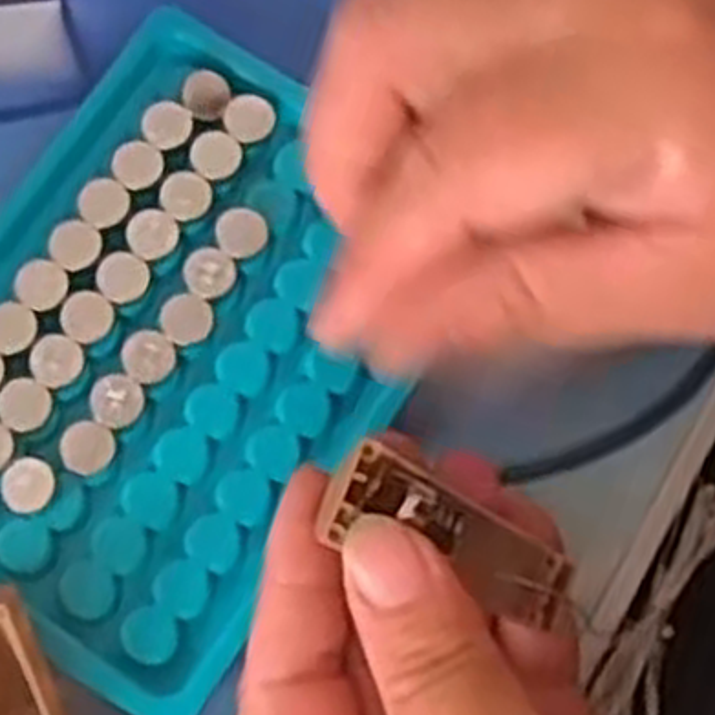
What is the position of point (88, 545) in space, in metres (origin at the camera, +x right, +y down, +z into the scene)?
(-0.056, 0.039, 0.285)

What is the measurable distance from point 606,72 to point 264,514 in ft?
0.385

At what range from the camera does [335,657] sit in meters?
0.260

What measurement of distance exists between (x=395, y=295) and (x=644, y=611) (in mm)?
101

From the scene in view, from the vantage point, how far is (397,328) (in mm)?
250

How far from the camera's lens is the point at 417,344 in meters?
0.253

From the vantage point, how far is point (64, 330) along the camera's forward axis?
28.9 cm

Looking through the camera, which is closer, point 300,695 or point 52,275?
point 300,695

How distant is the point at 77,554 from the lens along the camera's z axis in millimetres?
284

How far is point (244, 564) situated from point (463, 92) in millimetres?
109

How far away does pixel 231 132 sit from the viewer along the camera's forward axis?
12.08 inches

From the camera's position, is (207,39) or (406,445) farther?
(207,39)

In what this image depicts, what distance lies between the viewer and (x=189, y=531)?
0.289 meters

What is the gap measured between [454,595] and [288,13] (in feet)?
0.523

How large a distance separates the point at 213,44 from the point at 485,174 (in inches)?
4.20

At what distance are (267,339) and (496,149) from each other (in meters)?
0.088

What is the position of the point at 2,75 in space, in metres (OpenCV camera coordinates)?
(-0.084, -0.067, 0.322)

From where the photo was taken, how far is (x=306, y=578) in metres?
0.263

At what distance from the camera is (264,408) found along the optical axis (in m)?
0.298

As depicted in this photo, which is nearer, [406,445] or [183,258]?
[406,445]

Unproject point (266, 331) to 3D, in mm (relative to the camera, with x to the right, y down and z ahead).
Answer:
(-20, -6, 302)
